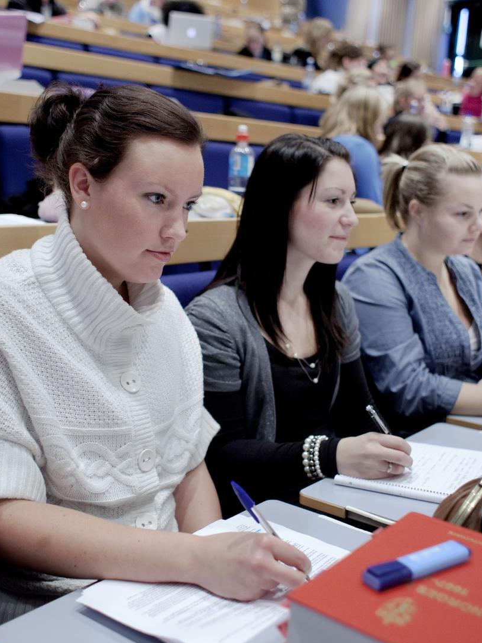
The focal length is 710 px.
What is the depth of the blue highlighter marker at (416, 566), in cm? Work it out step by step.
Opposite edges: (363, 583), (469, 549)
Real size across the line of sight ≈ 9.9 cm
Size in the image = √((469 - 363)² + (583 - 549)²) = 111 px
Distance from the camera = focal length · real size / size in the image = 710 · 9.9 / 111 = 63.3 cm
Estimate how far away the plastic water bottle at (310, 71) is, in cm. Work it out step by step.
Opposite edges: (307, 51), (308, 89)
Real size across the line of sight ≈ 32.3 cm
Size in the image = √((308 - 307)² + (89 - 51)²) = 38 px
Distance from the camera = focal length · real size / size in the image = 710 · 32.3 / 38 = 603.5 cm
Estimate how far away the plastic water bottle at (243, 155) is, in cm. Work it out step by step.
Opposite edges: (247, 127), (229, 190)
Real size across the line of sight ≈ 26.4 cm
Size in the image = √((247 - 229)² + (190 - 127)²) = 66 px
Distance from the camera = focal length · real size / size in the image = 710 · 26.4 / 66 = 284.0 cm
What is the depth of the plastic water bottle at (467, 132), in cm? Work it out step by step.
Opposite edges: (469, 116), (463, 149)
Real size across the line of sight ≈ 25.3 cm
Size in the image = √((469 - 463)² + (149 - 116)²) = 34 px
Distance from the camera = focal length · real size / size in the image = 710 · 25.3 / 34 = 528.3 cm
